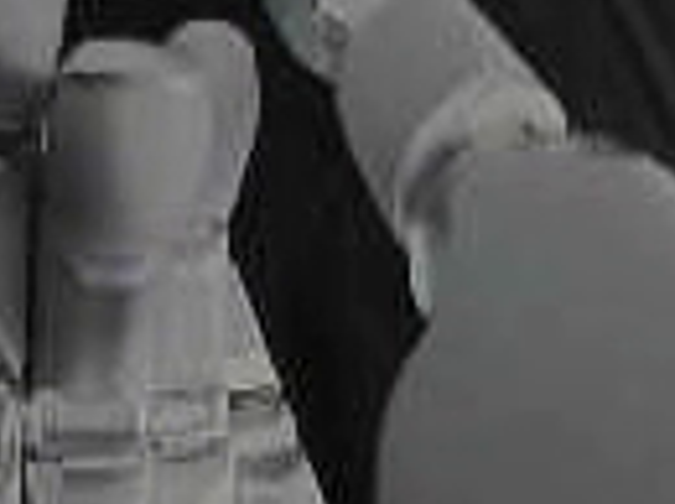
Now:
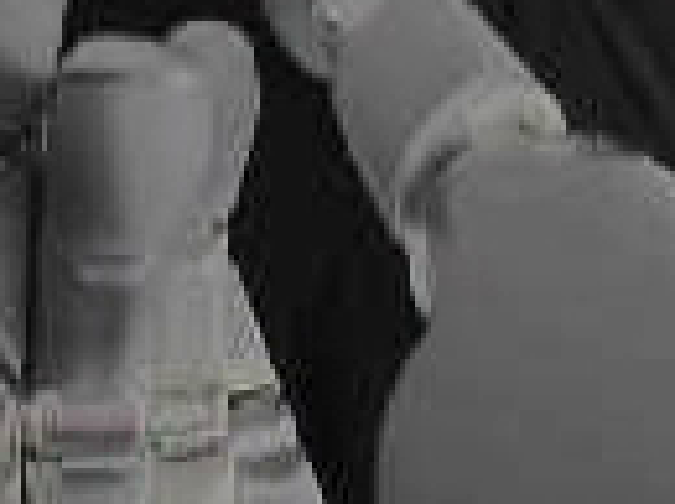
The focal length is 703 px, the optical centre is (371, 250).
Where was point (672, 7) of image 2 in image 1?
out of view
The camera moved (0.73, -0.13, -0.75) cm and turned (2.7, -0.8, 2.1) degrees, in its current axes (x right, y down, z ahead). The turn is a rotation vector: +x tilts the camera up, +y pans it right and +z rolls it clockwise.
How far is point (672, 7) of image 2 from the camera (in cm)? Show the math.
In image 1: out of view, so can't triangulate
Estimated depth ≈ 104.8 cm
